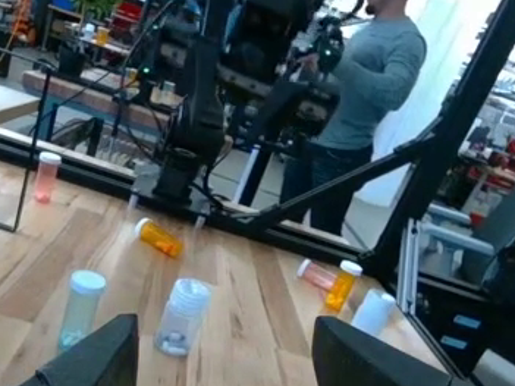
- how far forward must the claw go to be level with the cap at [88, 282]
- 9.1in
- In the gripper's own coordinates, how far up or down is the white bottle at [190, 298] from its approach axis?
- 4.4in down
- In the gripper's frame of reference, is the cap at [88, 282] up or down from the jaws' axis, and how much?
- 3.3in down
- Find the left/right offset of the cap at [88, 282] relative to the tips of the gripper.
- 3.4in to the left
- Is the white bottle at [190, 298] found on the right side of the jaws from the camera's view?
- no
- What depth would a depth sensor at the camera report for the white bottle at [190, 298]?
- 15.5in
